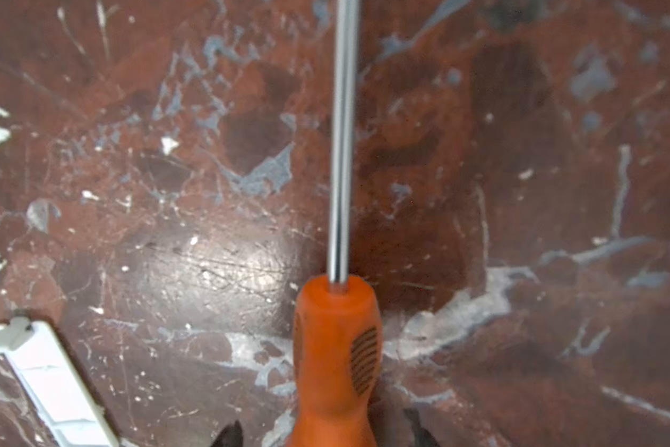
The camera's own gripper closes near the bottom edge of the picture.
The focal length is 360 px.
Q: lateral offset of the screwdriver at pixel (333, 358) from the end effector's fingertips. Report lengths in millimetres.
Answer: right 4mm
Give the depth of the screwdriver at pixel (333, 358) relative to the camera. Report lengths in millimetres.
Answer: 80mm
